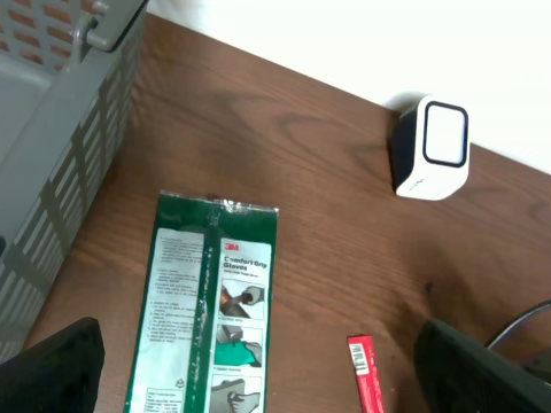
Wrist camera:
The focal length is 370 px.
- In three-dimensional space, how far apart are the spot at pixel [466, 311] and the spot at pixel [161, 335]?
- Looks like 15.7 in.
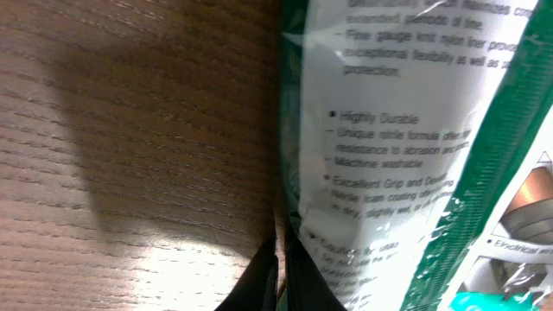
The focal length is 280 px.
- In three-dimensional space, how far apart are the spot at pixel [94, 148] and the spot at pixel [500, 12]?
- Looks like 3.9 in.
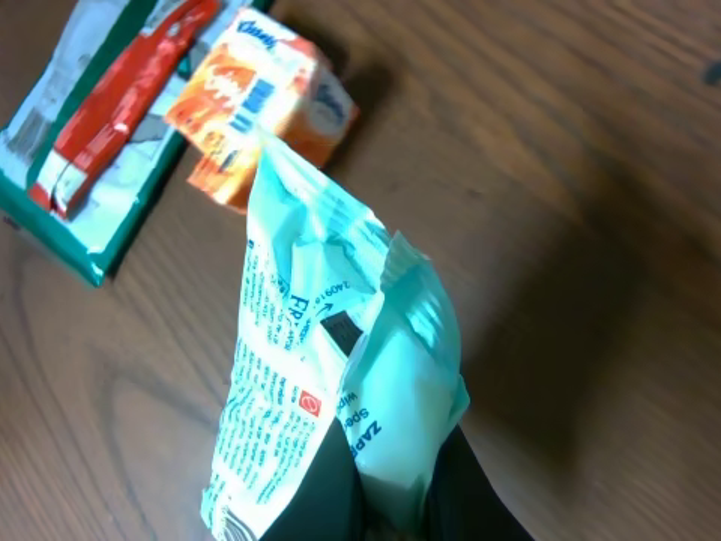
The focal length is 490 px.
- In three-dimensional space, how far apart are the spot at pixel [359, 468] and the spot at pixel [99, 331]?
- Looks like 10.4 in.
